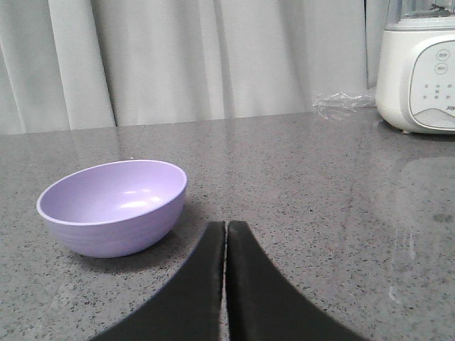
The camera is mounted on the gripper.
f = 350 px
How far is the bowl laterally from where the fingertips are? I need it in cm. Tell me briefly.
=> Best guess: 12.2 cm to the left.
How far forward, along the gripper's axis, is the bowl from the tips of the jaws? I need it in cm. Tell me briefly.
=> 22.9 cm ahead.
